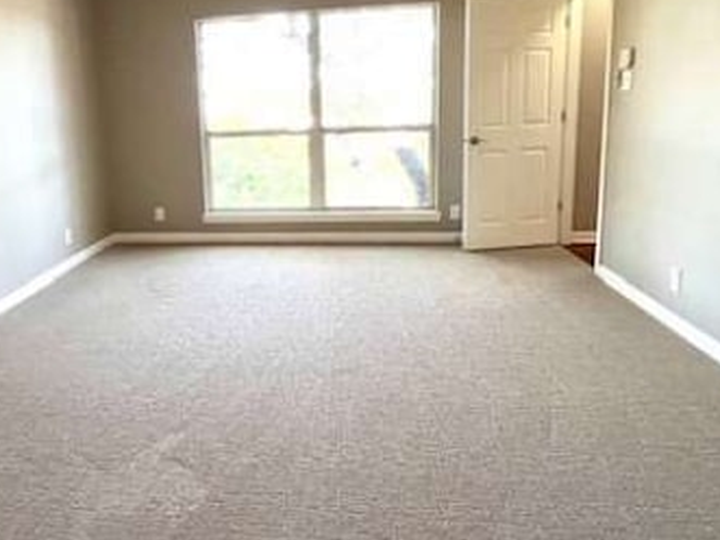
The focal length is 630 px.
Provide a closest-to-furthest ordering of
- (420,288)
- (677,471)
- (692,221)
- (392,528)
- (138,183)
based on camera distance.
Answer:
(392,528), (677,471), (692,221), (420,288), (138,183)

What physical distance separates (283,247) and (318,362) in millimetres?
2379

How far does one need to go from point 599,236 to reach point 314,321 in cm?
216

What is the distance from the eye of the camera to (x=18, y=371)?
299 cm

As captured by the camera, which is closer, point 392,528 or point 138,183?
point 392,528

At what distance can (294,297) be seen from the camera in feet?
13.6

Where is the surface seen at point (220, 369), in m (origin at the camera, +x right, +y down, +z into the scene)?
(-0.70, 0.48, 3.08)

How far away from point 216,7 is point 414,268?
109 inches

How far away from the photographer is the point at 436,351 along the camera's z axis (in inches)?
132

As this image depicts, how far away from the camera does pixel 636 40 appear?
12.9 feet

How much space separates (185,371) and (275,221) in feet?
8.87

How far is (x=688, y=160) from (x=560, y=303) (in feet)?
3.55

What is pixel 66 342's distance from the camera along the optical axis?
333 cm

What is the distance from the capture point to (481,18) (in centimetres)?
490

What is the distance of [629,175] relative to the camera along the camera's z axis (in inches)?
163

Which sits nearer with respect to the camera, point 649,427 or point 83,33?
point 649,427

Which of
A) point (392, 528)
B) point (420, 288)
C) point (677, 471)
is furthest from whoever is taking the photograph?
point (420, 288)

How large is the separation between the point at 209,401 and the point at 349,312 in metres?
1.30

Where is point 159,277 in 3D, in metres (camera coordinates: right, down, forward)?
(-1.51, 0.05, 4.53)

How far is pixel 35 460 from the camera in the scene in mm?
2298

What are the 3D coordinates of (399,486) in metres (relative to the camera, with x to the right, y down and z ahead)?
(0.11, 0.72, 2.28)

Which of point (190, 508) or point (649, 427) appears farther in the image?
point (649, 427)

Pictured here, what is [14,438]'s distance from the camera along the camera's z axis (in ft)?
7.95
